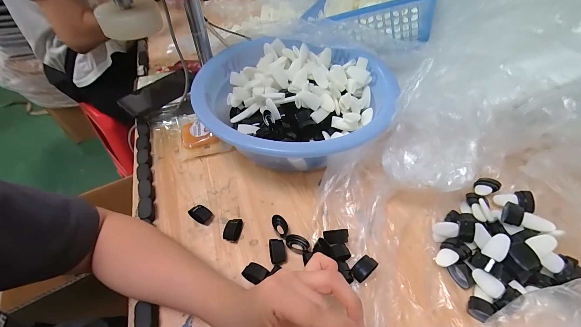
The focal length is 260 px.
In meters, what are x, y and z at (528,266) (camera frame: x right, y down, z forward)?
(0.288, 0.125, 0.316)

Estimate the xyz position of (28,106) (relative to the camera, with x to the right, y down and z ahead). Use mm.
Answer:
(-1792, -392, 1790)

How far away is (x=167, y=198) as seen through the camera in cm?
42.9

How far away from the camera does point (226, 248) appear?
0.371 meters

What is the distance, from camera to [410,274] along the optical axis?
34.5cm

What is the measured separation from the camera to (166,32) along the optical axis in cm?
77.3

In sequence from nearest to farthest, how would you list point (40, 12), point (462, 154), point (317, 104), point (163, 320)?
point (163, 320), point (462, 154), point (317, 104), point (40, 12)

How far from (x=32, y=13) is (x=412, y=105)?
35.47 inches

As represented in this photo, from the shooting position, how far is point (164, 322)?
1.018ft

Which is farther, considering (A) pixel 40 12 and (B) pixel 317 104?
(A) pixel 40 12

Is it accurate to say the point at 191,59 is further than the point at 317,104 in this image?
Yes

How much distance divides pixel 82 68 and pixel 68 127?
0.928 m

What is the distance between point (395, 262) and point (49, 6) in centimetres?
85.1

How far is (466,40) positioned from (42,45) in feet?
3.360

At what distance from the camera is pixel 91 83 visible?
804mm

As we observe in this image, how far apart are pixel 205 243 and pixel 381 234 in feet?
0.817

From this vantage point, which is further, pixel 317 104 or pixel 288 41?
pixel 288 41

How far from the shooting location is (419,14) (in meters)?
0.484

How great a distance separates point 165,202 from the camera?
0.422m

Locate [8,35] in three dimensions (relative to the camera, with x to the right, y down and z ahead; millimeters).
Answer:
(-1134, -514, 1053)

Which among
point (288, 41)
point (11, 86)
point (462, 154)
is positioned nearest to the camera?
point (462, 154)

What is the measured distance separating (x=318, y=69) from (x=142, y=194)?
1.284 feet

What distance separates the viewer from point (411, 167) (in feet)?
1.269
